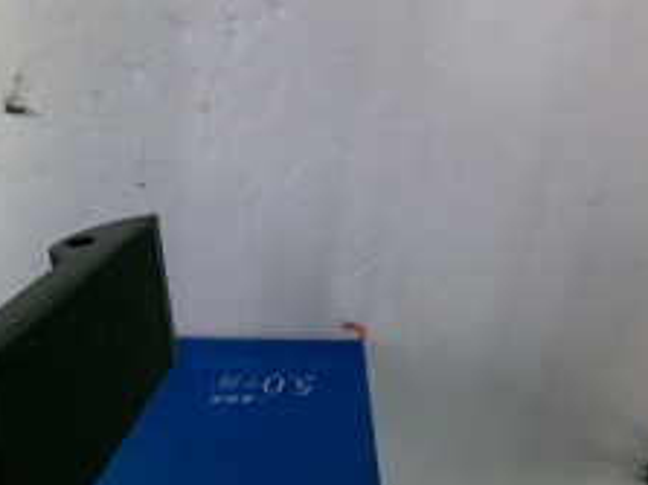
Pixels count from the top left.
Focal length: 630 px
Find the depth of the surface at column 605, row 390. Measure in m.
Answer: 0.259 metres
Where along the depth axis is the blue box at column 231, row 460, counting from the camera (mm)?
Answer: 189 millimetres
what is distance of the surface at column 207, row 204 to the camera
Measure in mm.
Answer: 222 millimetres
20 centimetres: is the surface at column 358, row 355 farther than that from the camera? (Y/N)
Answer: Y
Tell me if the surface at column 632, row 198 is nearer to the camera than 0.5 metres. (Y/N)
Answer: Y
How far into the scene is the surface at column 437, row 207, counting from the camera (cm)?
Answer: 22.4 centimetres
